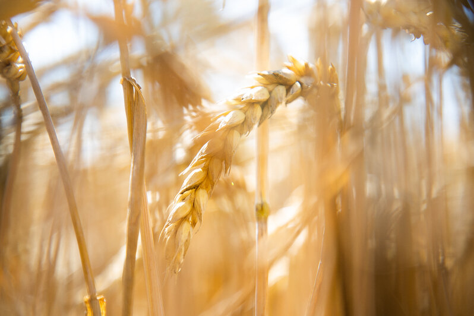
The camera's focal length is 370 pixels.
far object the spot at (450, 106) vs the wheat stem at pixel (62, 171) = the spot at (450, 106)
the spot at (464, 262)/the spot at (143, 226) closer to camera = the spot at (143, 226)
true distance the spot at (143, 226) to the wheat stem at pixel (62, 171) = 34mm
